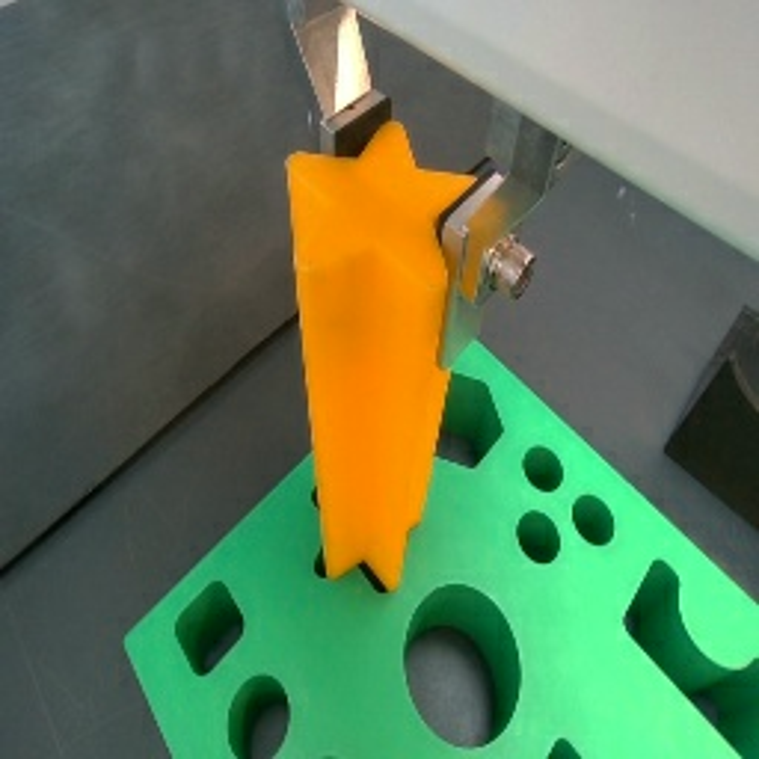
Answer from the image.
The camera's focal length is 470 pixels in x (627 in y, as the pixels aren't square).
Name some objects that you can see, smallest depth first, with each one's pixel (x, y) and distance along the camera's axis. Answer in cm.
- green board with holes: [600, 630], 22.0 cm
- black plastic block: [716, 440], 29.4 cm

